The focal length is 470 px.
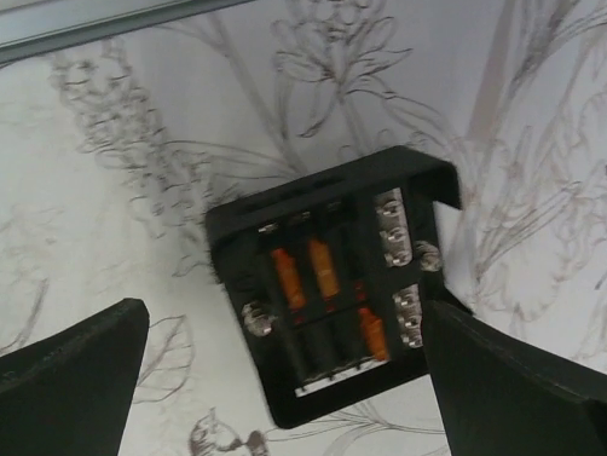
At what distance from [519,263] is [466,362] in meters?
0.132

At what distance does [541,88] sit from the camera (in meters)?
0.197

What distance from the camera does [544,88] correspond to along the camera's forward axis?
198 mm

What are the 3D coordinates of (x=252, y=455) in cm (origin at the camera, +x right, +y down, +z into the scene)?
(-2.5, 11.0, 22.3)

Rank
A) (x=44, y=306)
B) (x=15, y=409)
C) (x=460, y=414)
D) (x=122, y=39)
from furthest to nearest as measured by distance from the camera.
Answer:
(x=44, y=306), (x=122, y=39), (x=460, y=414), (x=15, y=409)

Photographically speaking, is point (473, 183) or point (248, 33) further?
point (473, 183)

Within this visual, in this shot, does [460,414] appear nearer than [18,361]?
No

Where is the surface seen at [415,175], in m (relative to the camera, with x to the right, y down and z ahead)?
(0.038, -0.018, 0.165)

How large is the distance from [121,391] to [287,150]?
10.0 centimetres

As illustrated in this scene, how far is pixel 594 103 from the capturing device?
0.677ft

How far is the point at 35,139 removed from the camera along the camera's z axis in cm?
15.4

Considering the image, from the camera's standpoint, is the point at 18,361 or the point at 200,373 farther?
the point at 200,373

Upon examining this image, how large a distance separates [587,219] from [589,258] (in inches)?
0.87

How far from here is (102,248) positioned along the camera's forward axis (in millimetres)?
172

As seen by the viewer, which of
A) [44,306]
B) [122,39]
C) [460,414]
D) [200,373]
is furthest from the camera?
[200,373]

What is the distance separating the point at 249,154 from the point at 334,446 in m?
0.154

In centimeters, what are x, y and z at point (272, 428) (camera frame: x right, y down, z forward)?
(-1.5, 9.6, 22.1)

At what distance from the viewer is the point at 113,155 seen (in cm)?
16.2

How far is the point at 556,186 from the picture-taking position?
0.708 ft

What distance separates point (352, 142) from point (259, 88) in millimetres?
41

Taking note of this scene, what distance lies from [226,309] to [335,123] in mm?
85

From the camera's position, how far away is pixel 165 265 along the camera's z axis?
180 mm

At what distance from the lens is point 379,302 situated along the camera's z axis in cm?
17.8
